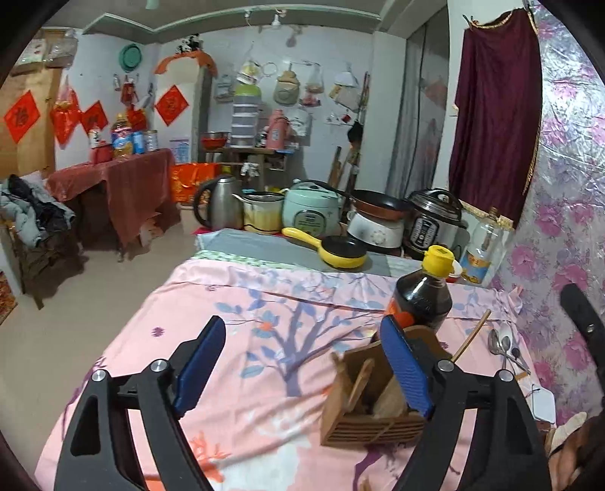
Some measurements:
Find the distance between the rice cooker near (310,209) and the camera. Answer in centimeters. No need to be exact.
81 cm.
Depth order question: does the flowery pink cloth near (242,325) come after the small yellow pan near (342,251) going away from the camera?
No.
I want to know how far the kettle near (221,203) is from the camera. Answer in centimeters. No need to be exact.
85 cm.
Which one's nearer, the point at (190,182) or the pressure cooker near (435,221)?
The pressure cooker near (435,221).
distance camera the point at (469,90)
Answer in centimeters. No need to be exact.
65 cm.
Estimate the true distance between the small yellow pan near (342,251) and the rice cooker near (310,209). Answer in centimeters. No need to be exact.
21 cm.
